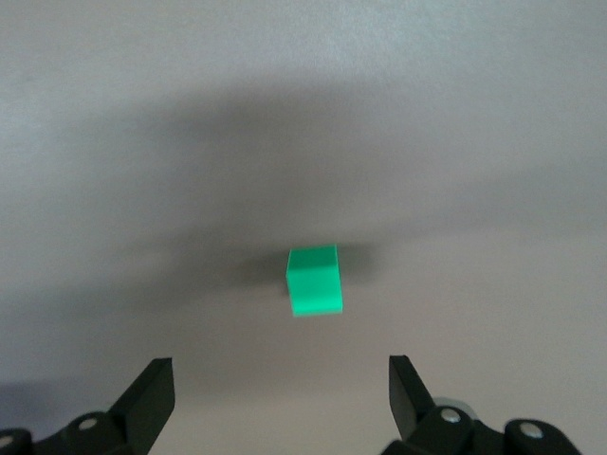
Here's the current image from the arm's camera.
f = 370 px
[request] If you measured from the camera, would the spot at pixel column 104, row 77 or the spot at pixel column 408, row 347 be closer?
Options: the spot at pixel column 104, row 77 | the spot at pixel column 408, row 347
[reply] the spot at pixel column 104, row 77
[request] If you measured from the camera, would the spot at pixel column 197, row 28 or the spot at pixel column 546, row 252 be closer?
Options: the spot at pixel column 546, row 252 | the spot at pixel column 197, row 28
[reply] the spot at pixel column 197, row 28
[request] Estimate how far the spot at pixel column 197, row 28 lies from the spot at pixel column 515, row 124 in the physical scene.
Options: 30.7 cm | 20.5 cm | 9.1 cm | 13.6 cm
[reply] 20.5 cm
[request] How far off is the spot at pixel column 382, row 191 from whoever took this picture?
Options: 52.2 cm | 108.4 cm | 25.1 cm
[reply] 25.1 cm
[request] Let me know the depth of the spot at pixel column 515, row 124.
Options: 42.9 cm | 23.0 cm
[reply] 23.0 cm
